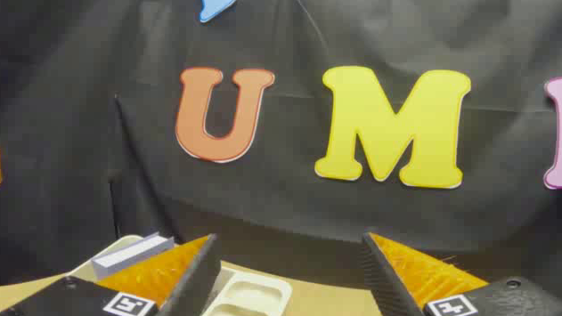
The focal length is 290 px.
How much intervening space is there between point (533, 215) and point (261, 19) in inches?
41.04

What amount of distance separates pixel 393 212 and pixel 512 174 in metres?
0.322

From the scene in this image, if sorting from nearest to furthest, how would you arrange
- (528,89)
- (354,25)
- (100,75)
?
(528,89) < (354,25) < (100,75)

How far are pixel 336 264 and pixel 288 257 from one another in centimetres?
14.0

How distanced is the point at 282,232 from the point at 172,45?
87.4cm

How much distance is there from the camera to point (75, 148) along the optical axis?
34.21 inches

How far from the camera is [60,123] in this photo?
31.29 inches

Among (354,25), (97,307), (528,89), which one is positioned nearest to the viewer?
(97,307)

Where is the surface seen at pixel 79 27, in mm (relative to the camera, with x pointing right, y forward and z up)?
(-722, 755, 501)

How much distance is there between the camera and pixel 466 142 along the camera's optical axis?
60.3 cm

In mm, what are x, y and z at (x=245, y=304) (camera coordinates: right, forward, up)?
(-55, 391, -254)

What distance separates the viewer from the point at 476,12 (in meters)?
0.576

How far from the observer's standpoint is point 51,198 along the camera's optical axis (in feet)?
2.544

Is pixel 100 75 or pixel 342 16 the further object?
pixel 100 75

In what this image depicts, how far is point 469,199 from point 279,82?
0.634 meters

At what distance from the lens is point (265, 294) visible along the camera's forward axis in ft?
1.392

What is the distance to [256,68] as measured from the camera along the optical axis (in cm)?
86.6

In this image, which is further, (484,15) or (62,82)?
(62,82)

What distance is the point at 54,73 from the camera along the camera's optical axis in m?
0.734

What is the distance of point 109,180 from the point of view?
1.075 m

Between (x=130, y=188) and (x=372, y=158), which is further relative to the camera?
(x=130, y=188)

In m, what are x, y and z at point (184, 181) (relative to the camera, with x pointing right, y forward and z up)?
(-0.326, 0.960, -0.092)

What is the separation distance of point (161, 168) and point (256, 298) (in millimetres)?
731
